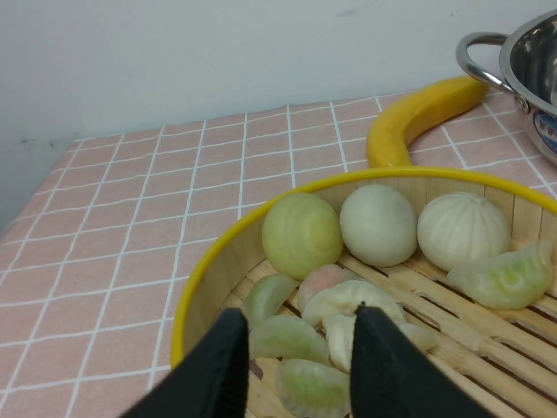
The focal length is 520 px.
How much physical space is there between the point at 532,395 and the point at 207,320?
173 mm

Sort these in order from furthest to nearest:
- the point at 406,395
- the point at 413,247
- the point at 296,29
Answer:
1. the point at 296,29
2. the point at 413,247
3. the point at 406,395

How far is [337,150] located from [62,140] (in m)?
0.311

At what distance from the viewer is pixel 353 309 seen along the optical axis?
0.934ft

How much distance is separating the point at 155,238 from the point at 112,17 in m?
0.229

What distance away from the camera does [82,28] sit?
1.657ft

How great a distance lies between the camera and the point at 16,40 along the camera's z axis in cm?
51.3

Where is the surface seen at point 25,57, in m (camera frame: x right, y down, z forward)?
(-0.248, -0.149, 0.524)

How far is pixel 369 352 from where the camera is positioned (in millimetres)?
97

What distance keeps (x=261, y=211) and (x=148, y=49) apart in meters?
0.257

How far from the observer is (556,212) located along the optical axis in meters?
0.290

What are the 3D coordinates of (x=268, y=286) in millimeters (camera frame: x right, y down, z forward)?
(-6, 47, 316)

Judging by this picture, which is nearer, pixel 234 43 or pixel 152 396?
pixel 152 396

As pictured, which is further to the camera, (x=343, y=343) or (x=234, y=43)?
(x=234, y=43)

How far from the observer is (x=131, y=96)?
548 mm

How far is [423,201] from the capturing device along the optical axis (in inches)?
13.57

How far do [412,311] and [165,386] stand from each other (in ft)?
0.790

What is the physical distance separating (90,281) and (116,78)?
242mm

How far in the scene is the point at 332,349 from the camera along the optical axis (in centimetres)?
26.7

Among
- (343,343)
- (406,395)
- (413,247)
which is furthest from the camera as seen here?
(413,247)

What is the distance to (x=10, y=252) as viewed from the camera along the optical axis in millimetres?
428

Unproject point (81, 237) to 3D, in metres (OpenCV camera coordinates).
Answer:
(-0.159, 0.023, 0.428)
